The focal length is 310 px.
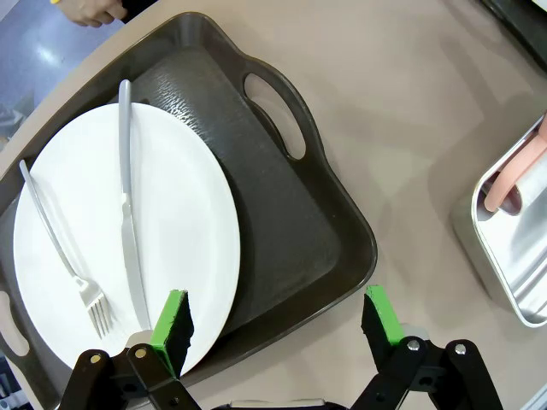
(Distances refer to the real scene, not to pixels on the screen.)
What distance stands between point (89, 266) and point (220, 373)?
15.2 centimetres

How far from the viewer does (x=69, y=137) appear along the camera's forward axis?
0.823 feet

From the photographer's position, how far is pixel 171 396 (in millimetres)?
71

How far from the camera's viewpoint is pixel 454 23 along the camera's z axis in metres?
0.24

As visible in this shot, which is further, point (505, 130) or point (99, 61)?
point (99, 61)

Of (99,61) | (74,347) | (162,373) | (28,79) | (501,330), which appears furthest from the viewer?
(28,79)

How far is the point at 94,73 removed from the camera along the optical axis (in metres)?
0.29

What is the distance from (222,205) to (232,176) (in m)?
0.03

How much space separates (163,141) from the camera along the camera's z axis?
0.24 meters

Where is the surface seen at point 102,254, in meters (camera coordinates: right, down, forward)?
(-0.152, 0.040, 0.246)

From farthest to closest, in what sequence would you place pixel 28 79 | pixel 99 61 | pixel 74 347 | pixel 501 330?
1. pixel 28 79
2. pixel 99 61
3. pixel 74 347
4. pixel 501 330

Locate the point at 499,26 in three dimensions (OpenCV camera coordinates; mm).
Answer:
(257, -207, 238)

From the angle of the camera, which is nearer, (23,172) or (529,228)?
(529,228)

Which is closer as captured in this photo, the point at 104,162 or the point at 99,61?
the point at 104,162

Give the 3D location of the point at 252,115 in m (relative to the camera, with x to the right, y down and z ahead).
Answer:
(-0.017, -0.080, 0.255)

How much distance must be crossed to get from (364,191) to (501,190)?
10.7cm

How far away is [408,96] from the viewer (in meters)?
0.24

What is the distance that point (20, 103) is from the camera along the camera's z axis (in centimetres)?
134.5

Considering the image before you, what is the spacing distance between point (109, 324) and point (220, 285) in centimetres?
12.0

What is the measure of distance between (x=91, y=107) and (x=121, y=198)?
0.11 meters

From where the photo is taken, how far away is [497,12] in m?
0.23

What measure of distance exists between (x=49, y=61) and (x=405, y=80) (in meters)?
1.98

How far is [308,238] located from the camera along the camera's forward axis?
0.783 feet
